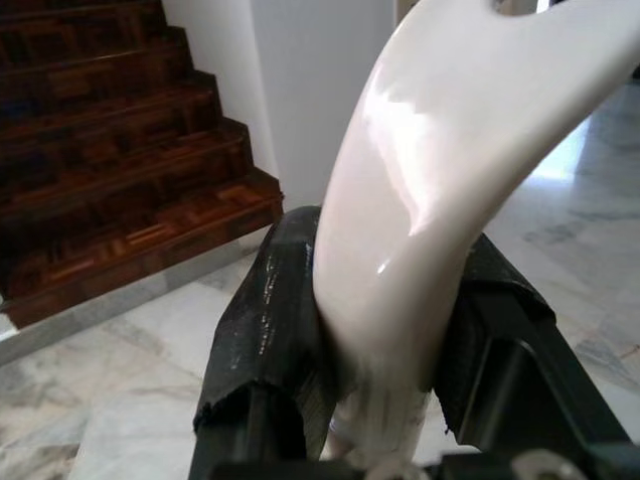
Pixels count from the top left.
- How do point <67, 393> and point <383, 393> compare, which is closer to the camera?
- Point <383, 393>
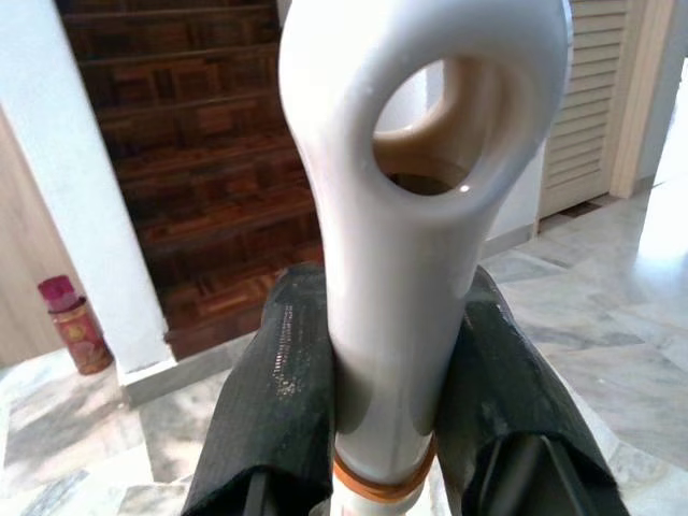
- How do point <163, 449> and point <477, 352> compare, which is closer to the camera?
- Point <477, 352>
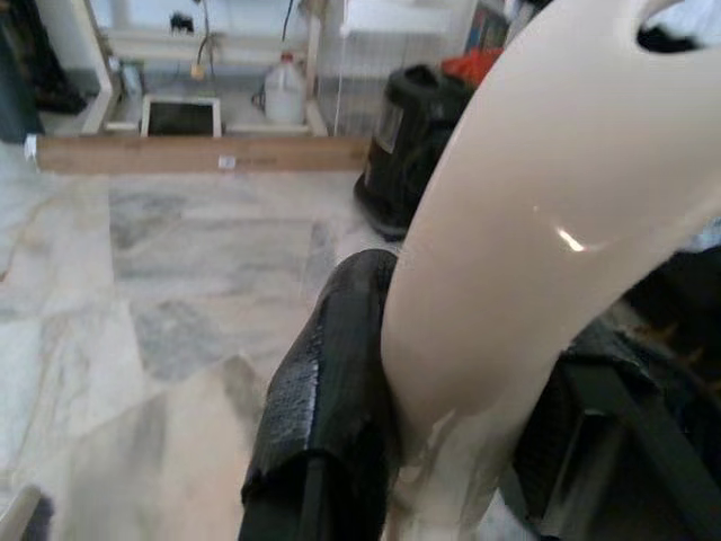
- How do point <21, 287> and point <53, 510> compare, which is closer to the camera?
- Point <53, 510>
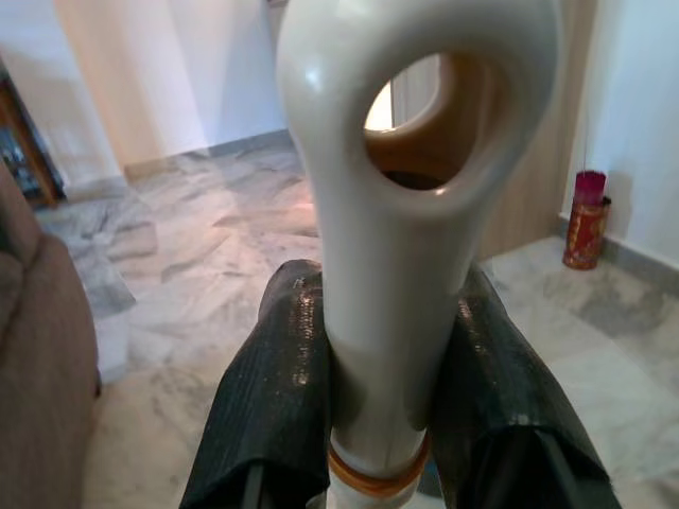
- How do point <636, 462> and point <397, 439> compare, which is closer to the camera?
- Point <397, 439>
